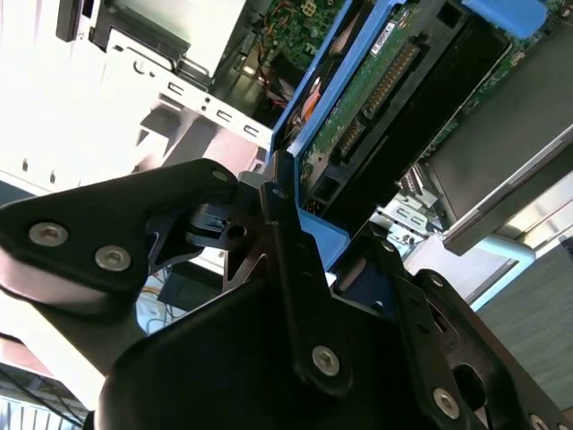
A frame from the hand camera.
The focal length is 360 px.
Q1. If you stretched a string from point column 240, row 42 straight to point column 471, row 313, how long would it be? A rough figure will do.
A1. 329 millimeters

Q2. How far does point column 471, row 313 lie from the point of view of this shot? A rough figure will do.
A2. 110 millimeters

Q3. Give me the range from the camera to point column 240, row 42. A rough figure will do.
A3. 349 millimeters

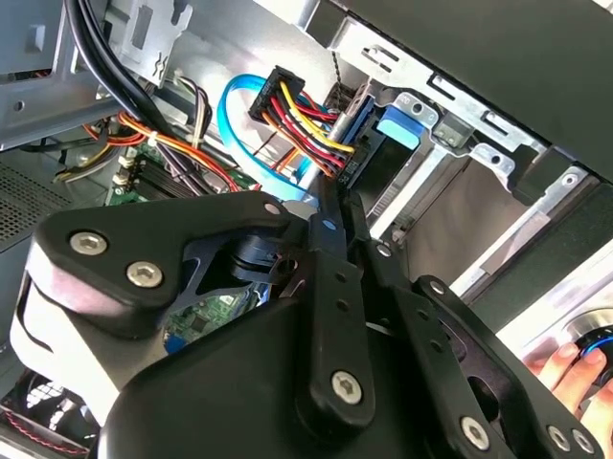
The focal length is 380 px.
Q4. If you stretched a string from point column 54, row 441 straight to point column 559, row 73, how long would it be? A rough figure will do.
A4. 399 millimeters

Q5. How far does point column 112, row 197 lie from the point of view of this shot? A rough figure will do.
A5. 362 millimeters

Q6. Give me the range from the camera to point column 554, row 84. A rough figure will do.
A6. 115 millimeters

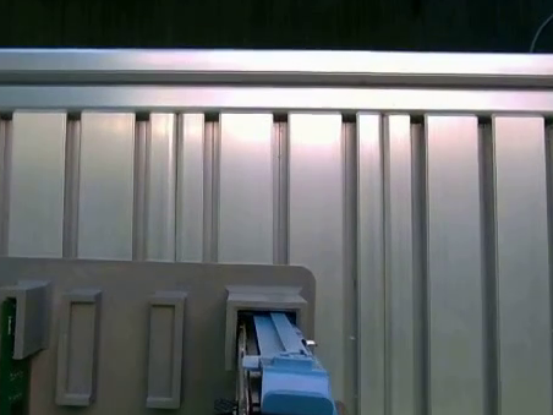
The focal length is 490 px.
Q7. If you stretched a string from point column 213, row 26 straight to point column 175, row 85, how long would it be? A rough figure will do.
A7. 899 millimeters

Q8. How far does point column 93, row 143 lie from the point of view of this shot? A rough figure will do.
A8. 271 millimeters

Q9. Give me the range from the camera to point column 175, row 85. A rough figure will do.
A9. 275 millimeters

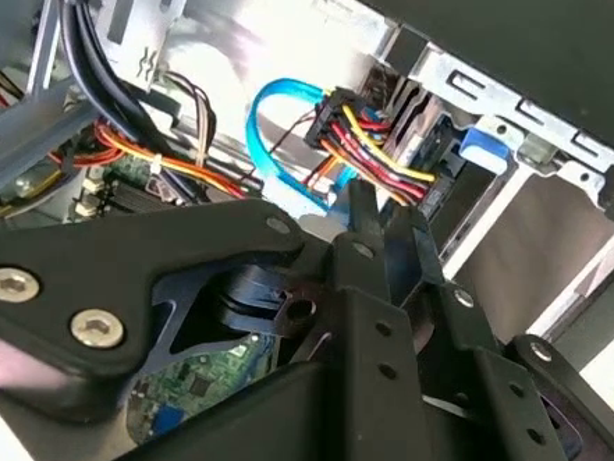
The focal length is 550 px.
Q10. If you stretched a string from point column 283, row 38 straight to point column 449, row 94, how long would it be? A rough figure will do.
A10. 184 millimeters

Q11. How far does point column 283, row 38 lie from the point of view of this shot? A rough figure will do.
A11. 332 millimeters

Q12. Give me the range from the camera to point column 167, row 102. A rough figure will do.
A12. 354 millimeters

